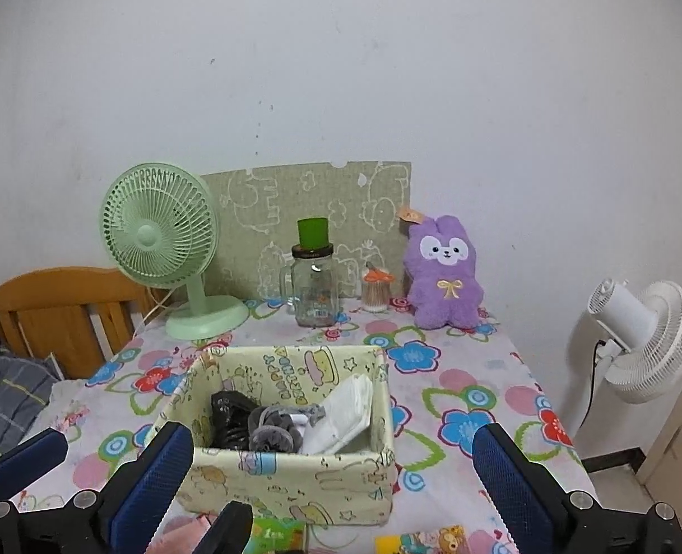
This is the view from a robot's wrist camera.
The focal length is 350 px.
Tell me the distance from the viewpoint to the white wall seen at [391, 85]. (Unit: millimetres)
595 millimetres
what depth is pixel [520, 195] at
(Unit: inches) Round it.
25 inches
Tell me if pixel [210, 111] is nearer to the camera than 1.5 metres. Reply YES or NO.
YES
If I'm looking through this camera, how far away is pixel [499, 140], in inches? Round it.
24 inches
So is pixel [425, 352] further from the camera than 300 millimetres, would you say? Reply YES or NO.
YES
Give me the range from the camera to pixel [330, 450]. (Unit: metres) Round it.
0.28 metres
